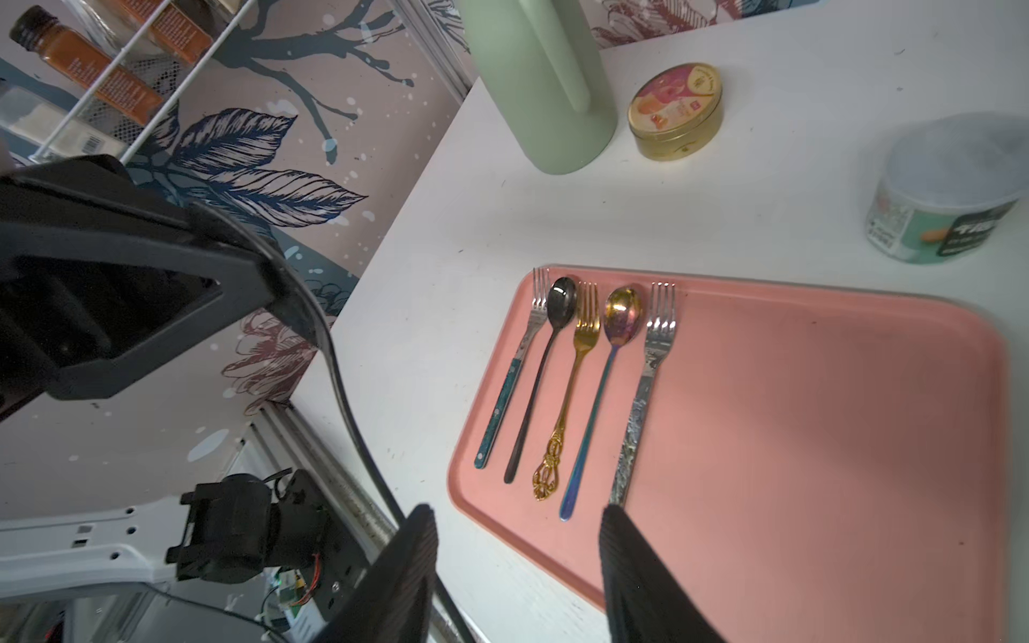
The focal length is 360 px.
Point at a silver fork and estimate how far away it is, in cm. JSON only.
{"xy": [662, 291], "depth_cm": 35.7}
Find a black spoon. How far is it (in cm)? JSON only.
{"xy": [563, 291], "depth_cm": 40.5}
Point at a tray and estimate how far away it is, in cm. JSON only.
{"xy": [816, 501], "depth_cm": 24.4}
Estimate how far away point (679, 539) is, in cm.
27.3
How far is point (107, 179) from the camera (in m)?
0.099
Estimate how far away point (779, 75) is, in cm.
39.2
